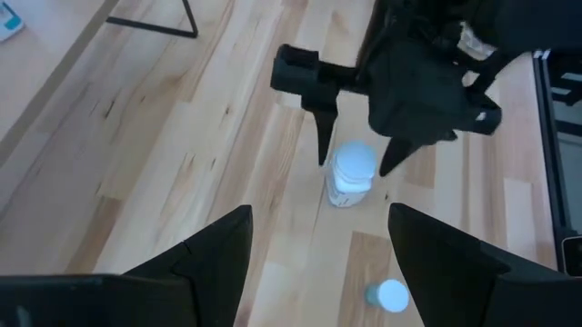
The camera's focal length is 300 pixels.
In the camera image, which side of the white bottle at (352, 163), right or left, is the one nearer the gripper?
a: left b: right
a: left
When listing objects in order starting from the image's right edge, does the small bottle at (386, 294) come after or before the gripper?
a: after b: before
b: before
